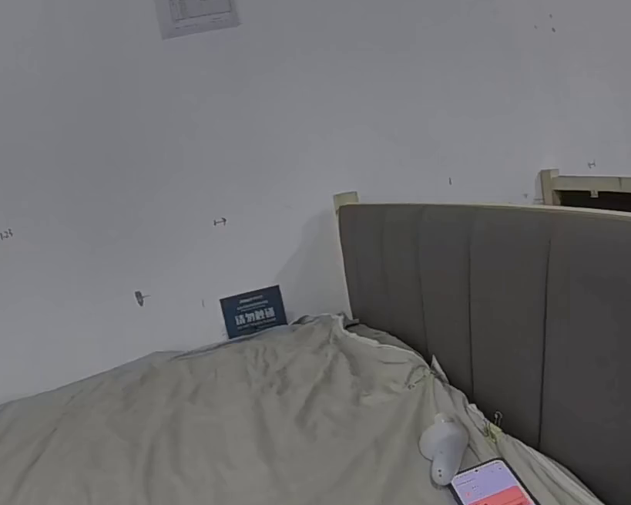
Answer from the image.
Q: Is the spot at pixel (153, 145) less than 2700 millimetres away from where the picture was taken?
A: Yes
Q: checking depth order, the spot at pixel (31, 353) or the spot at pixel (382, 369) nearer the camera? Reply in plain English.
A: I'd say the spot at pixel (382, 369).
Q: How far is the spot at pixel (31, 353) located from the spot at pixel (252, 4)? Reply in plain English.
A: Best guess: 1198 millimetres.
